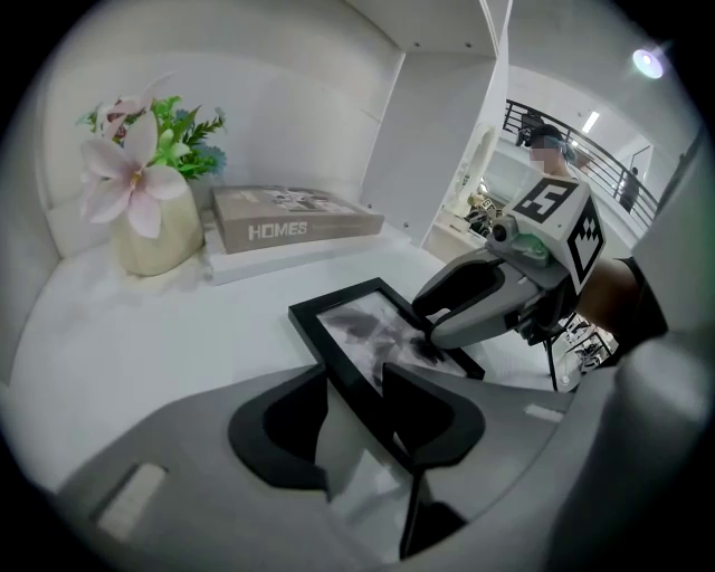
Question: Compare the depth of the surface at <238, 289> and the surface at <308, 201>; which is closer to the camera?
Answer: The surface at <238, 289>.

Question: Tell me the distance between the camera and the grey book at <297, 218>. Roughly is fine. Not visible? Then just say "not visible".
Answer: ~8 inches.

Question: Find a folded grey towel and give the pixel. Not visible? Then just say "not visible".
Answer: not visible

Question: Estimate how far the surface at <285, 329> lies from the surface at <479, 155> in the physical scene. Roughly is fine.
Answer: ~73 inches.

